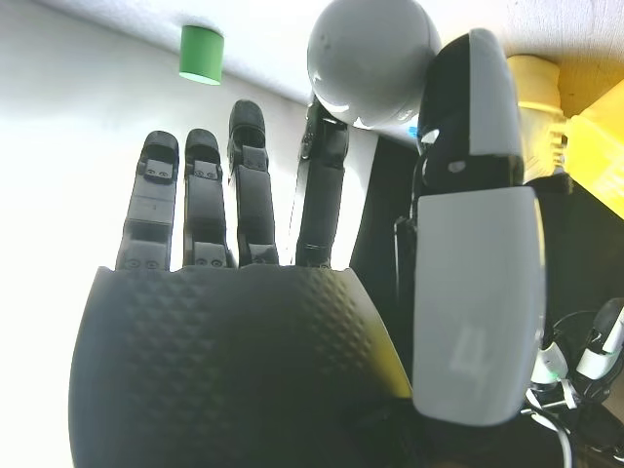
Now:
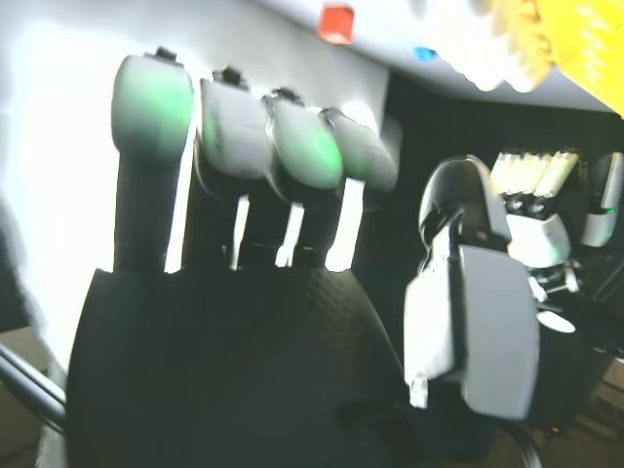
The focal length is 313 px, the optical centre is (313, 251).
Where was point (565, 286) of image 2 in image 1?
[563, 401]
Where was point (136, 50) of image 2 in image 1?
[114, 138]
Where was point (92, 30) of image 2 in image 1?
[63, 121]
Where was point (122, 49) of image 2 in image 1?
[97, 138]
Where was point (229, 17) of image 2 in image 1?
[219, 97]
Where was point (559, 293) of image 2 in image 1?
[556, 406]
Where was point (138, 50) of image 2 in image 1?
[116, 137]
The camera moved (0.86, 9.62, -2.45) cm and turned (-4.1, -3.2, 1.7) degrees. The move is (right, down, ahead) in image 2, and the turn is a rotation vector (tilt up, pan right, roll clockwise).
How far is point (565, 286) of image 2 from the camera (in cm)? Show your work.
Same point in image 1: (563, 401)
Lens distortion: too large to triangulate
Depth by eye: about 34.9 cm
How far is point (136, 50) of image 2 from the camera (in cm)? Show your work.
Same point in image 1: (114, 138)
Lens distortion: too large to triangulate
Depth by eye: about 34.4 cm
